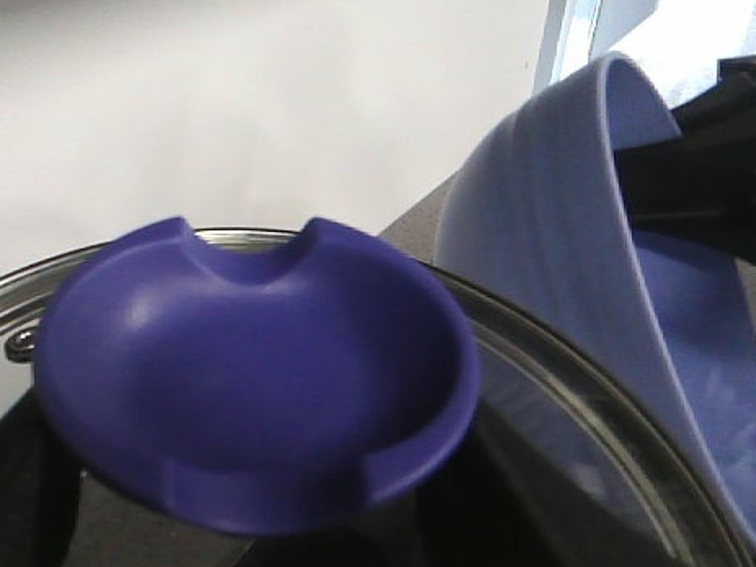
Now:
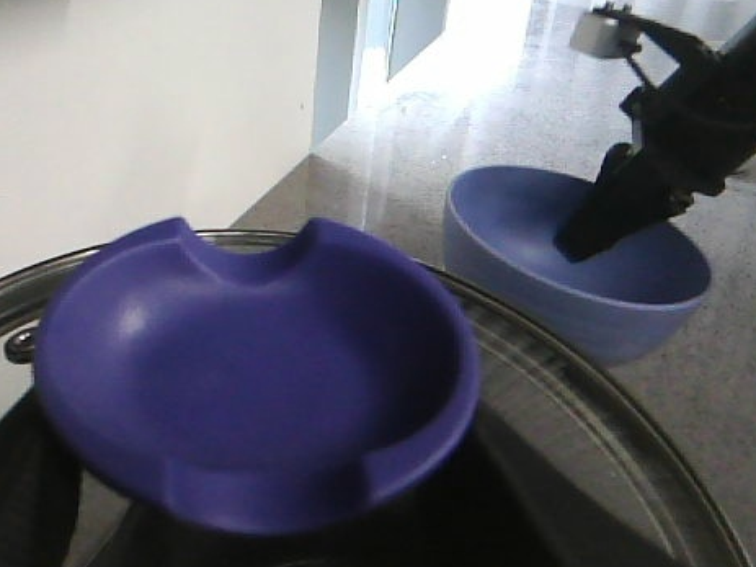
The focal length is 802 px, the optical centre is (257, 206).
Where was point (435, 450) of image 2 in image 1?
on the gripper
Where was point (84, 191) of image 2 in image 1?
[338, 127]
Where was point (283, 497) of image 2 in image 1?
on the gripper
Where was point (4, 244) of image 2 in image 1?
[275, 166]
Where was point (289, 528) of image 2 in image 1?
on the gripper
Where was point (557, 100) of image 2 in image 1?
out of view
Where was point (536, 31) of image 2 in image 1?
out of view
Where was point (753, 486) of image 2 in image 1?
out of view
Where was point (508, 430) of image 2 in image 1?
on the gripper
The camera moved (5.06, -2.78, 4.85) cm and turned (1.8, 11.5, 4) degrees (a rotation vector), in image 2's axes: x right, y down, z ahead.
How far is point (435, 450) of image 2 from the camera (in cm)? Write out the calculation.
In image 1: it moves with the camera, so can't triangulate
Depth by eye ≈ 8.5 cm
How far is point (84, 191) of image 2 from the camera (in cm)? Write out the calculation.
In image 1: (338, 127)
Lens distortion: small
Without the rotation = (338, 127) rotated by (-1.8, -11.5, -4) degrees = (172, 153)
Disparity in x = 172 - 84 = 88 px
Pixels from centre = 172 - 257 = -85 px
Depth = (focal length * move right - pixels from centre * move ahead) / disparity = (802 * 5.06 - (-85) * 4.85) / 88 = (4058.12 - (-412.25)) / 88 = 4470.37 / 88 = 50.8 cm
